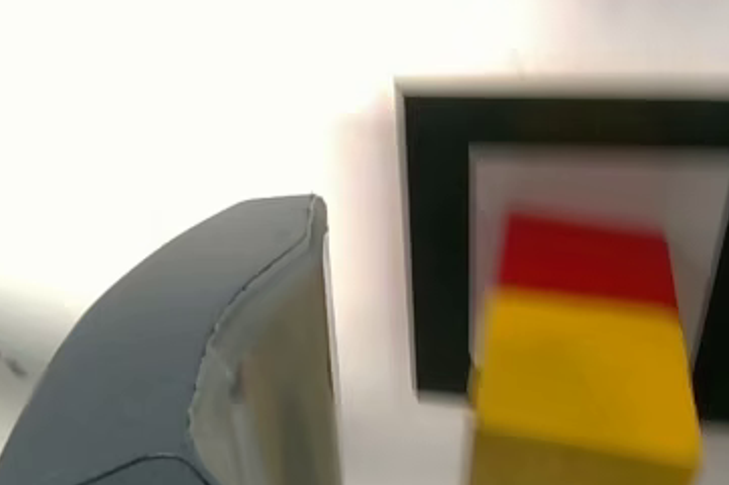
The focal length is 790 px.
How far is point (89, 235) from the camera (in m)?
0.250
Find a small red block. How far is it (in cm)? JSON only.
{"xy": [550, 253], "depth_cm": 19.0}
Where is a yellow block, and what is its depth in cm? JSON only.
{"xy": [586, 447], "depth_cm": 13.8}
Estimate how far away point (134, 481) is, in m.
0.073
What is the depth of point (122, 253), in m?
0.251
